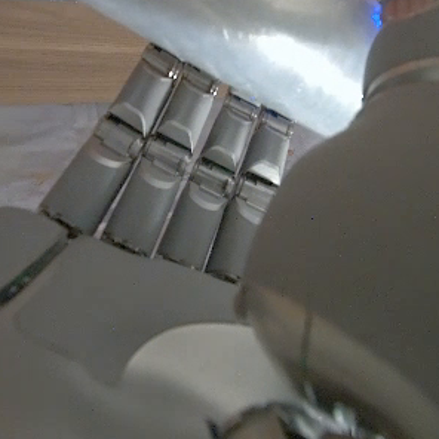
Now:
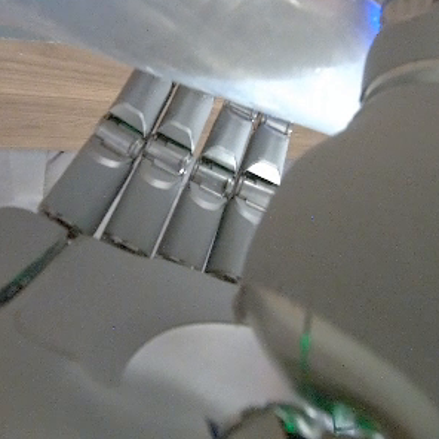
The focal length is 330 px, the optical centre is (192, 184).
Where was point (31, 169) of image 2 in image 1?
out of view
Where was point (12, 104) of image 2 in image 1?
out of view
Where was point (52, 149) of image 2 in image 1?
out of view
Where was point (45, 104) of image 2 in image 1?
out of view
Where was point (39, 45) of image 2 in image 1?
out of view
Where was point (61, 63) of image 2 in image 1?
out of view
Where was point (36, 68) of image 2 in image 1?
out of view
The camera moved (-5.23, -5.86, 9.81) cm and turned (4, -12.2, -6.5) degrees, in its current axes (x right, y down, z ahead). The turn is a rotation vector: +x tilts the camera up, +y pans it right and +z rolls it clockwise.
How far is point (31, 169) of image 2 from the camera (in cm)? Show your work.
Match in image 1: out of view, so can't triangulate
Depth ≈ 46.1 cm
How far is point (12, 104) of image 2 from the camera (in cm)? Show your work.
Match in image 1: out of view, so can't triangulate
Depth ≈ 33.1 cm
